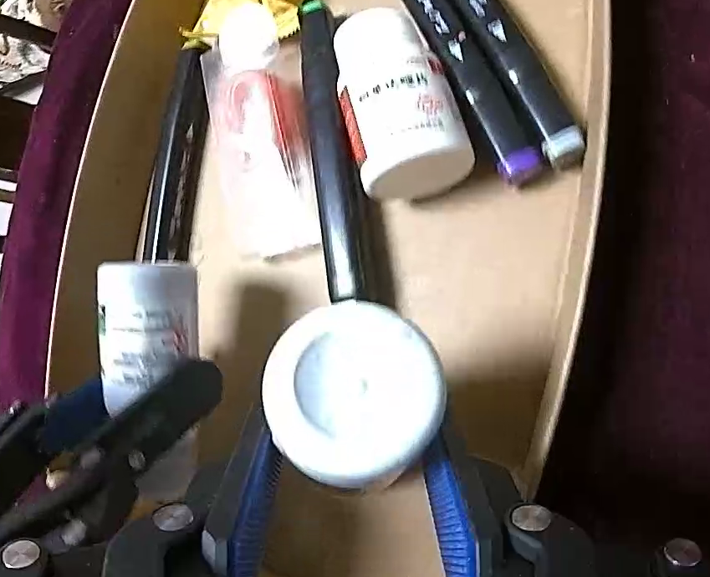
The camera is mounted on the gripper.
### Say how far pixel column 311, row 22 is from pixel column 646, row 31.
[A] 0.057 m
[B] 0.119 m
B

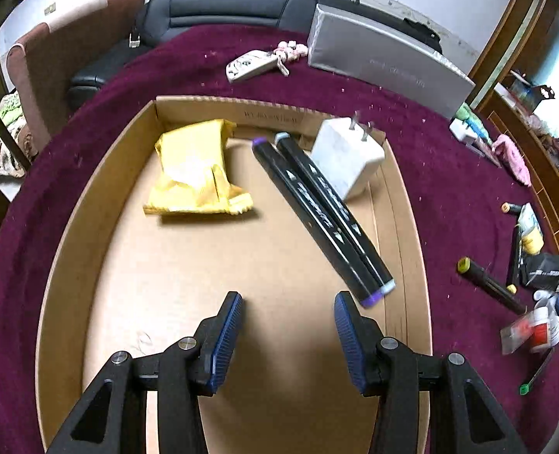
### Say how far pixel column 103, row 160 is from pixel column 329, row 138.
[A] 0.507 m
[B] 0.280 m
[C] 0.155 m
C

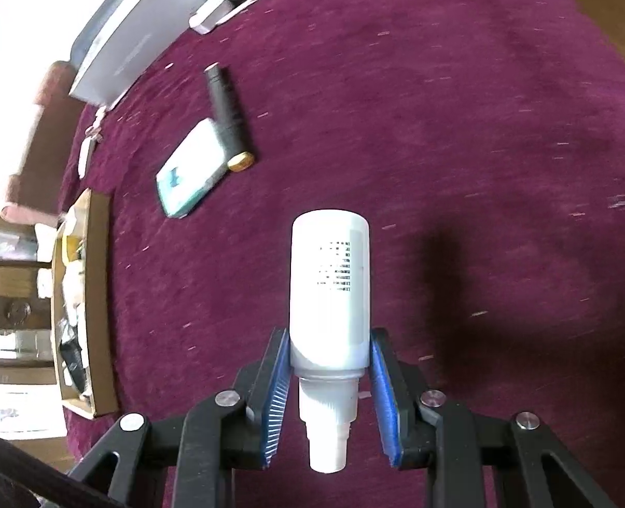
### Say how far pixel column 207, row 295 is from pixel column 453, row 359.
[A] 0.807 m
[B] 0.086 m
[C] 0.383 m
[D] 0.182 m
D

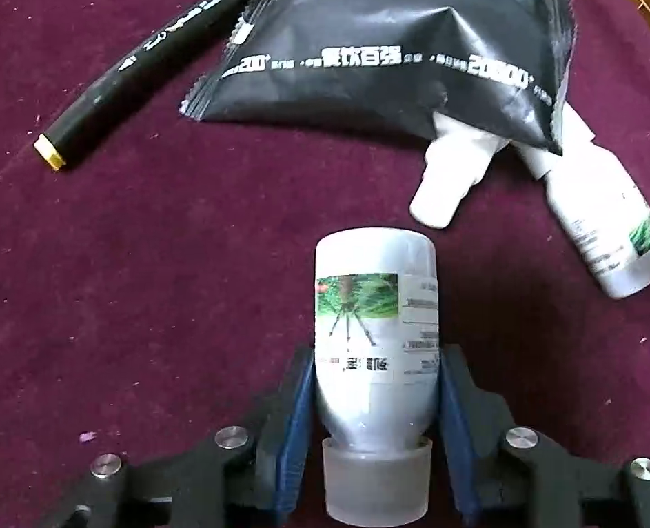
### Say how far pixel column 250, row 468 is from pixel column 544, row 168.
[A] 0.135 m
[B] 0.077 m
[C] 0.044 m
A

